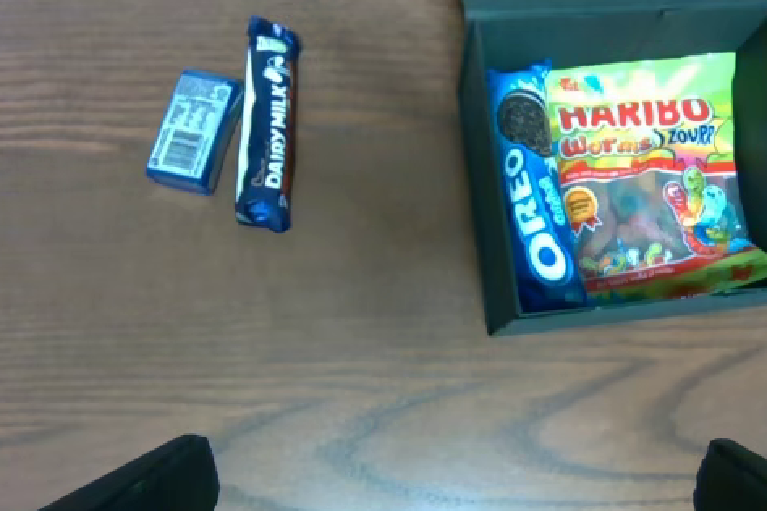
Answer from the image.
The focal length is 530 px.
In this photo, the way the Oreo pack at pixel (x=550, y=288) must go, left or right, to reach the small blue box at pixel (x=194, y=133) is left.
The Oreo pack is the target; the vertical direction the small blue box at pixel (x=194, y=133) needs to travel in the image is down.
